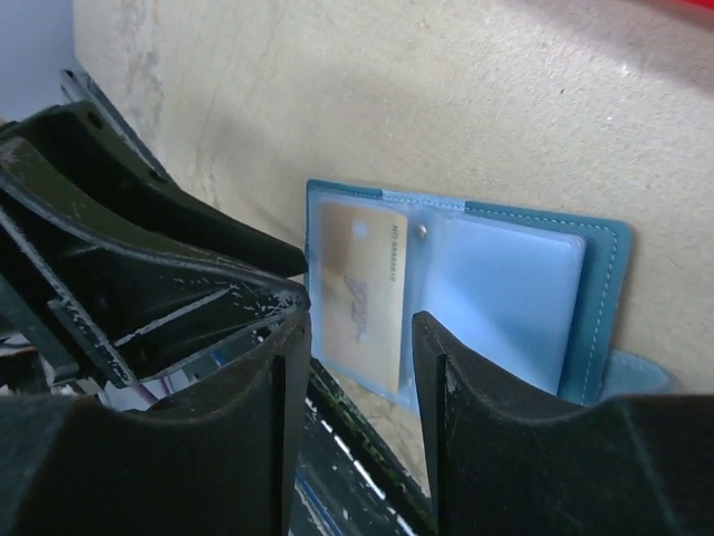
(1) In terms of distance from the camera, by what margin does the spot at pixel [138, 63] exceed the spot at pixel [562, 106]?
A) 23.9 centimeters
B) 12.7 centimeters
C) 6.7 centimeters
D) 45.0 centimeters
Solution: A) 23.9 centimeters
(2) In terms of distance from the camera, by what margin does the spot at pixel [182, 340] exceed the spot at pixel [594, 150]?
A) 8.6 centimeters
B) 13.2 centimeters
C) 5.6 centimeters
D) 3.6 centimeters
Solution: C) 5.6 centimeters
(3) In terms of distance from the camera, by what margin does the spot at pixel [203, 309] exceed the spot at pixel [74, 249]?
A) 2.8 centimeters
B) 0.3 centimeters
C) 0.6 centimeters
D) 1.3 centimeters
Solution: A) 2.8 centimeters
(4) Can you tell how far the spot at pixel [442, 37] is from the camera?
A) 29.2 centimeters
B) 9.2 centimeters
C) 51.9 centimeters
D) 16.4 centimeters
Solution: D) 16.4 centimeters
